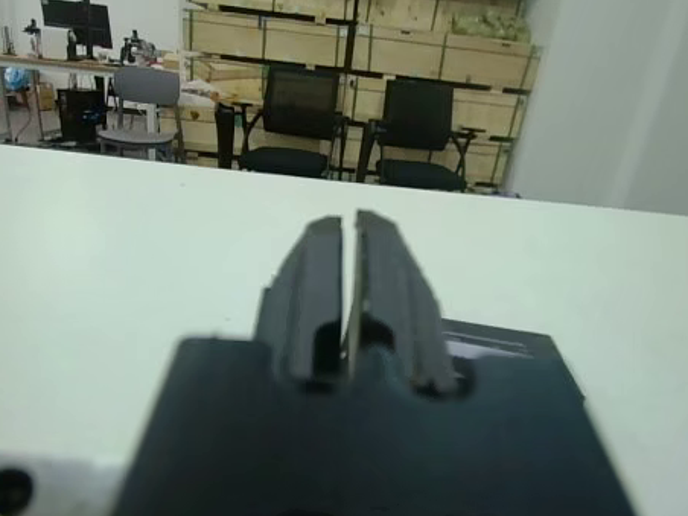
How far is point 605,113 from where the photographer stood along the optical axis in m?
2.383

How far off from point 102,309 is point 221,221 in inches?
7.13

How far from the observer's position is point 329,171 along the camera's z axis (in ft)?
9.505

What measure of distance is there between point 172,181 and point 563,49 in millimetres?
2490

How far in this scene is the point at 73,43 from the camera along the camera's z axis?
125.17 inches

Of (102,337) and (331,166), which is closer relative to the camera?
(102,337)

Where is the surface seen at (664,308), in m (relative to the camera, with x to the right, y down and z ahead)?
(0.263, 0.041, 0.365)

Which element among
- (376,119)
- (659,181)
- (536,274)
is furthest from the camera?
(376,119)

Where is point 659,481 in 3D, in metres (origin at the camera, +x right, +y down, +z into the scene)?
(0.137, 0.097, 0.191)

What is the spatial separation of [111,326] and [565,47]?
272.8 centimetres

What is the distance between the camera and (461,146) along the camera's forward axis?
2.823 meters

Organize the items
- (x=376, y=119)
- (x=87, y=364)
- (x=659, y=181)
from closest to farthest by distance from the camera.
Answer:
(x=87, y=364), (x=659, y=181), (x=376, y=119)

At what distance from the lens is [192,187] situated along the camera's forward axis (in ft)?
1.771

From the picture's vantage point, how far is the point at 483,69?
9.121 ft

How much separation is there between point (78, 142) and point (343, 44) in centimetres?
226.4

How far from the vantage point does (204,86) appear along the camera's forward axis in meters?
2.909

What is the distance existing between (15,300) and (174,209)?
0.667ft

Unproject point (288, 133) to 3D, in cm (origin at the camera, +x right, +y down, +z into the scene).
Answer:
(-33.7, -75.8, 273.5)

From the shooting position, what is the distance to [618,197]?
2.454m

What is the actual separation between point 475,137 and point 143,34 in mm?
2652

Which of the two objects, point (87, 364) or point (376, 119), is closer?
point (87, 364)

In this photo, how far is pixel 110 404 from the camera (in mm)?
201

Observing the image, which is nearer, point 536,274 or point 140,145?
point 536,274
